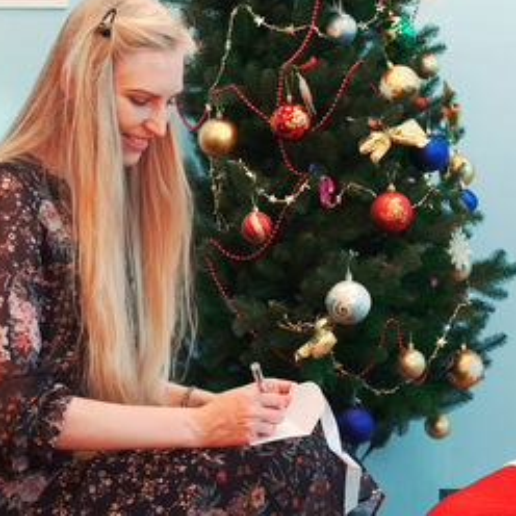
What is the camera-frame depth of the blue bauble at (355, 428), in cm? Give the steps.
Opposite edges: (355, 405), (355, 445)
True size parallel to the image plane ≈ 8.2 cm
Apparent size = 445 − 405 = 40 px
Focal length ≈ 1200 px
Depth = focal length × true size ÷ apparent size = 1200 × 8.2 ÷ 40 = 246.0 cm
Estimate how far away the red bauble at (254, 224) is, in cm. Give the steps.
Opposite edges: (256, 209), (256, 243)
True size parallel to the image plane ≈ 7.0 cm
Apparent size = 243 − 209 = 34 px
Depth = focal length × true size ÷ apparent size = 1200 × 7.0 ÷ 34 = 247.1 cm
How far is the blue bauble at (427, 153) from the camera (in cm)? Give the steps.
Opposite edges: (409, 154), (449, 154)
True size parallel to the image plane ≈ 8.5 cm
Apparent size = 449 − 409 = 40 px
Depth = focal length × true size ÷ apparent size = 1200 × 8.5 ÷ 40 = 255.0 cm
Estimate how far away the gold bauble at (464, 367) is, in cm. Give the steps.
Opposite edges: (476, 352), (456, 385)
True size parallel to the image plane ≈ 8.5 cm
Apparent size = √((476 − 456)² + (385 − 352)²) = 39 px
Depth = focal length × true size ÷ apparent size = 1200 × 8.5 ÷ 39 = 261.5 cm
